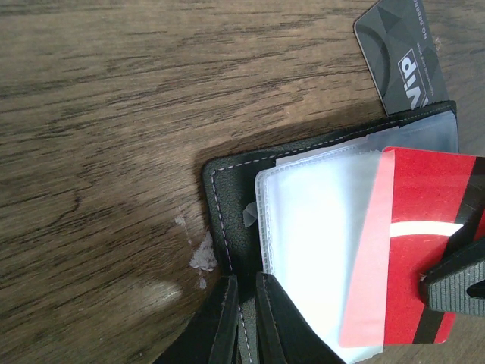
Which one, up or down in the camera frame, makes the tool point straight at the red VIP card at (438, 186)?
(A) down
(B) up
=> B
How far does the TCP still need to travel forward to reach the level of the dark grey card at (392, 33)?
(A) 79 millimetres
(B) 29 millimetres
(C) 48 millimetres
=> A
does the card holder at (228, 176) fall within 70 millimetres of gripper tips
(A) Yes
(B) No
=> A
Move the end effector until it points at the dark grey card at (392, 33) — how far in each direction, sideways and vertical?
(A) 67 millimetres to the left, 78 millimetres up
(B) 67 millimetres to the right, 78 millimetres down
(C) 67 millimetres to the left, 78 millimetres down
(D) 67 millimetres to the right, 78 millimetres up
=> D
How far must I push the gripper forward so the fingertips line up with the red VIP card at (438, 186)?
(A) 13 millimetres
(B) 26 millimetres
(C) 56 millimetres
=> B
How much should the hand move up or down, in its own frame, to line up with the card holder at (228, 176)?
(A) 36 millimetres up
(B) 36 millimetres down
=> A
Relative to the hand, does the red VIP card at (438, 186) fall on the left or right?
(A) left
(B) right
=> B
